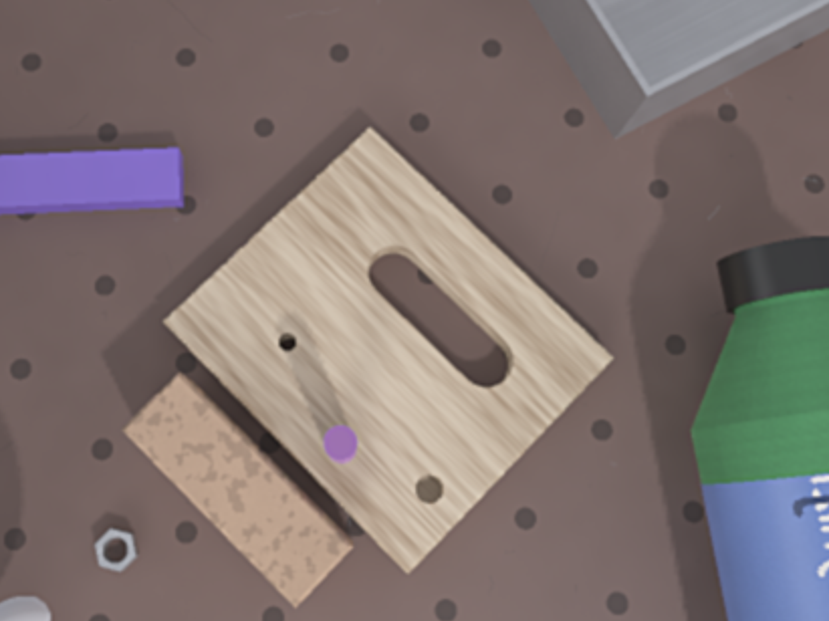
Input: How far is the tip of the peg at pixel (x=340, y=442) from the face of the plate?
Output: ~0.033 m
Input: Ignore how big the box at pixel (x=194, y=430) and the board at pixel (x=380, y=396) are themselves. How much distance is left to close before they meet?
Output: ~0.005 m
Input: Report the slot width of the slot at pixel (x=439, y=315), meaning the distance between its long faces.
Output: ~0.015 m
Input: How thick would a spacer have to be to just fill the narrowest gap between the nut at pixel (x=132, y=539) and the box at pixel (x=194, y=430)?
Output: ~0.019 m
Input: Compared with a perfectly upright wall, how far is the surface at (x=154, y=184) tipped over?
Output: ~90°
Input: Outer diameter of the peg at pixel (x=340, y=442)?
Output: ~0.008 m
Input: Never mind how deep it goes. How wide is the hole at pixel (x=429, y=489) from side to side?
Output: ~0.008 m
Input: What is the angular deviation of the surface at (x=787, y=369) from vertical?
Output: ~45°
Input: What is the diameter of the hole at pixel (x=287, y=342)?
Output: ~0.005 m
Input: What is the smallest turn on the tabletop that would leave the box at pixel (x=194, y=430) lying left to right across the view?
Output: ~43°
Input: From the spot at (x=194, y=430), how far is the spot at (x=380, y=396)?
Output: ~0.050 m
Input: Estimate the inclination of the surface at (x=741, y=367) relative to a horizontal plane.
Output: ~69°
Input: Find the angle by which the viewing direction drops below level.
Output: ~79°
